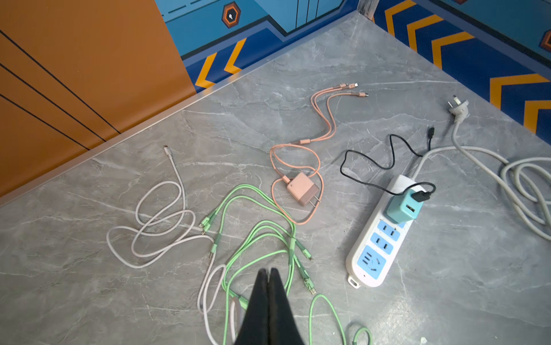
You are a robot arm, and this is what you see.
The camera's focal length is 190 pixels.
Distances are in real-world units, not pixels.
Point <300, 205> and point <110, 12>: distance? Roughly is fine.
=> 43 centimeters
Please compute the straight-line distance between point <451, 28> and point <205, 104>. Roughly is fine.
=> 65 centimeters
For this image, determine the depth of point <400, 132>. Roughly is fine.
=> 42 centimeters
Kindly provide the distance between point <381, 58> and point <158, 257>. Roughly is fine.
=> 66 centimeters
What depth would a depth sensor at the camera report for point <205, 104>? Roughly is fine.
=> 46 centimeters
